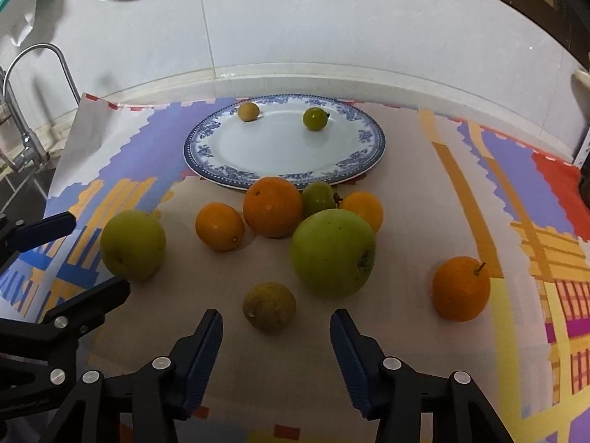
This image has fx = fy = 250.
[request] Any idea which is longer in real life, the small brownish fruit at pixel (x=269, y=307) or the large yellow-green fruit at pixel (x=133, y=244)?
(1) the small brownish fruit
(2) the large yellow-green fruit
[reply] (2) the large yellow-green fruit
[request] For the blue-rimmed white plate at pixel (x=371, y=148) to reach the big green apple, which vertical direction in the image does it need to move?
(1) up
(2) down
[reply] (2) down
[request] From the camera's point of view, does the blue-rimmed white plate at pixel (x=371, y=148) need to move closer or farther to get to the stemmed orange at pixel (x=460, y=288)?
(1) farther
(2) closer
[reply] (2) closer
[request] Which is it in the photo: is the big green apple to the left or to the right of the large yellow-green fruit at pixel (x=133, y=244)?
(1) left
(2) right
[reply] (2) right
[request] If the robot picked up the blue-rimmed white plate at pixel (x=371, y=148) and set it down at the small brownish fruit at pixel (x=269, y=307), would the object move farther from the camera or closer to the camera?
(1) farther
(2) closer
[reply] (2) closer
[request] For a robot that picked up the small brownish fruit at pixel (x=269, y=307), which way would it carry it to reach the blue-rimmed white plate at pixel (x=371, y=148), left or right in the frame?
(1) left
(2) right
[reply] (2) right
